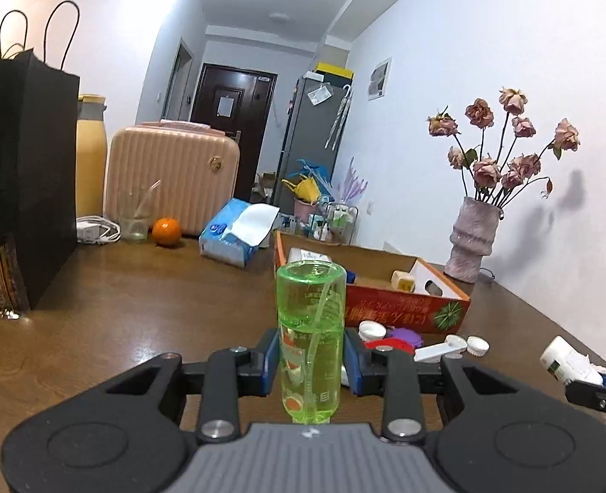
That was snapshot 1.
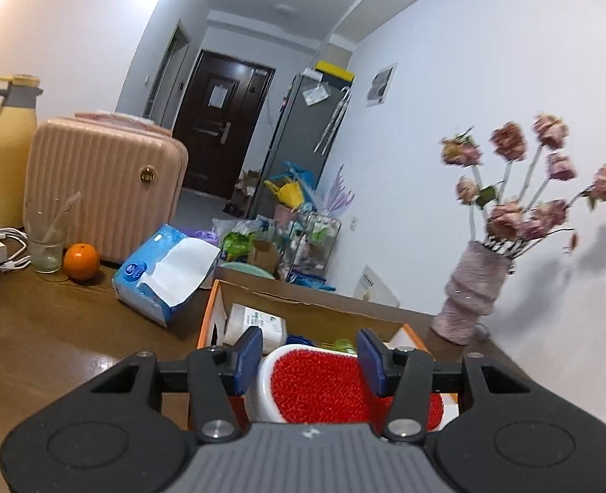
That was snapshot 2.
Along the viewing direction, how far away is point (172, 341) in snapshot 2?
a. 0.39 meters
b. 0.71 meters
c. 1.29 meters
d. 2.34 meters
a.
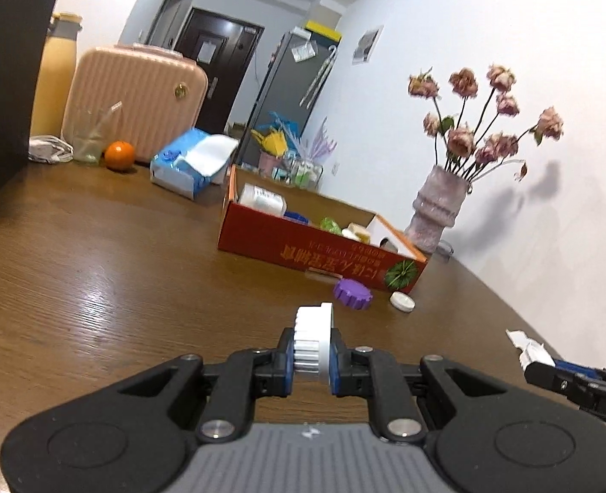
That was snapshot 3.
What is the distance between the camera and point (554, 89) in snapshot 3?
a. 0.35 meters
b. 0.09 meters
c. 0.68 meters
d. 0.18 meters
c.
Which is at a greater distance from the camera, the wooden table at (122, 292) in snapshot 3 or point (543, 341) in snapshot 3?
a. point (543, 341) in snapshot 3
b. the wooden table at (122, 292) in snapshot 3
a.
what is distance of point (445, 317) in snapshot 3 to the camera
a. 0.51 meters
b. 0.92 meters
a.
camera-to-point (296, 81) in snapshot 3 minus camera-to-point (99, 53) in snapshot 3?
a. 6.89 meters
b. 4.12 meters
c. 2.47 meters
c.
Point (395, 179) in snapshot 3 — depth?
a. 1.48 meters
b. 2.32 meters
a.
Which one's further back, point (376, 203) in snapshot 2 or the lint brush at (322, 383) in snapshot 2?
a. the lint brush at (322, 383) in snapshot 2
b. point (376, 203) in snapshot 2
b.
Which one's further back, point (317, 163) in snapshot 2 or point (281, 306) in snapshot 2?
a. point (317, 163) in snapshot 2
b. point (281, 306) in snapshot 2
a.
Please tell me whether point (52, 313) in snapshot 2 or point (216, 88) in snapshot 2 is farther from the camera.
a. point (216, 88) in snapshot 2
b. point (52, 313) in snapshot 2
a.
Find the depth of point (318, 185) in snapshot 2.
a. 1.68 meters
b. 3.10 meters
b.
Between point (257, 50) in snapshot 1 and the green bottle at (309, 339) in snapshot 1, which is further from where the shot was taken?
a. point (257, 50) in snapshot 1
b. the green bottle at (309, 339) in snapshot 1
a.
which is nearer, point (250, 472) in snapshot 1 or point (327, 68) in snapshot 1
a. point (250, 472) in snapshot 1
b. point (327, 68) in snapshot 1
a.
